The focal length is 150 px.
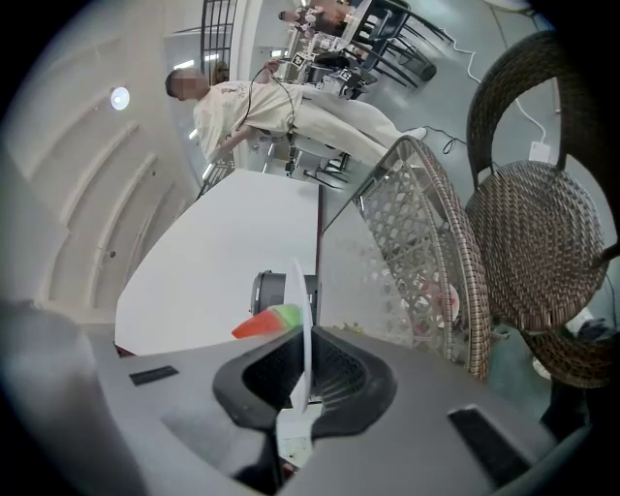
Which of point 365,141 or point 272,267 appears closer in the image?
point 365,141

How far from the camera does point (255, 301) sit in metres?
1.382

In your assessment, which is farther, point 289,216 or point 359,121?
point 289,216

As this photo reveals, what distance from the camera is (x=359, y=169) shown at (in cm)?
178.0

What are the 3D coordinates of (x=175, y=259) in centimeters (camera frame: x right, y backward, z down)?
(-214.4, -184.9, 12.2)

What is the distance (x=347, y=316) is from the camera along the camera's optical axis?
44.5 cm

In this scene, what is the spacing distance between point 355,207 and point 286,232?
7.156 ft

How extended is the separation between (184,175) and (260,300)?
19.659ft

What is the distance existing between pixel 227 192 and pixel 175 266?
5.461 feet

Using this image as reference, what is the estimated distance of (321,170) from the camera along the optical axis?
2.032 m

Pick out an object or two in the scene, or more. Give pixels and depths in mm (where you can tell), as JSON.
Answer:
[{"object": "wedge", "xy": [266, 323], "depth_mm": 111}, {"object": "plate", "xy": [303, 300]}]

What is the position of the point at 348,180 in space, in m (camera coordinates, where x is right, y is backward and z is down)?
(0.588, -2.075, -1.089)

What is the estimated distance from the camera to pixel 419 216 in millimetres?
248

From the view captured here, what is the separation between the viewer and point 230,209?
243.1cm

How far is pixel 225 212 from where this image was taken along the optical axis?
2.380 meters

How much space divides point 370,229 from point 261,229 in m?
2.327

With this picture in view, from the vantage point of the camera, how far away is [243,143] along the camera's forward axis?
363.6cm
